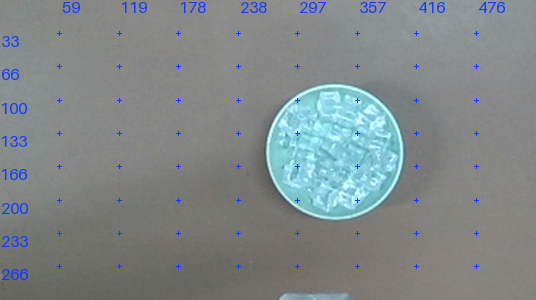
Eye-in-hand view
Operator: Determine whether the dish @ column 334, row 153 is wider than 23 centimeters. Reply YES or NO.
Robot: NO
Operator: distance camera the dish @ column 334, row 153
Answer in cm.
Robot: 58.8 centimeters
